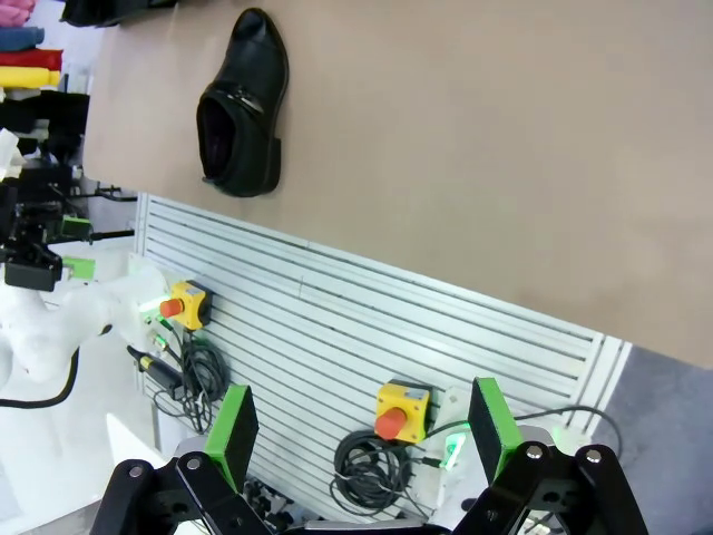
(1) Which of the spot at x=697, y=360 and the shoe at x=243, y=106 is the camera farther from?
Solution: shoe at x=243, y=106
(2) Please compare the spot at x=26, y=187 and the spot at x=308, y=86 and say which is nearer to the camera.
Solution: spot at x=308, y=86
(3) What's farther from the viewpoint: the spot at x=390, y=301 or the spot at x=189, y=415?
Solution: spot at x=189, y=415
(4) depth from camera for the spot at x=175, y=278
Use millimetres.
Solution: 865
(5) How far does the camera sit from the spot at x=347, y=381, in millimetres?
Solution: 691
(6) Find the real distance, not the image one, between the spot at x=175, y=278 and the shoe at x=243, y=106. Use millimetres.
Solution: 547
